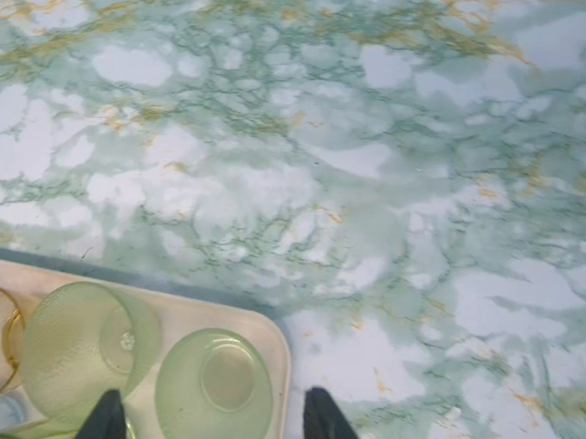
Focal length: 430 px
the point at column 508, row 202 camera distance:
38.5 centimetres
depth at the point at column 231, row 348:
27.8 centimetres
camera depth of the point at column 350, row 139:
39.1 centimetres
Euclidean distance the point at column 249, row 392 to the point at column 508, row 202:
25.0 centimetres
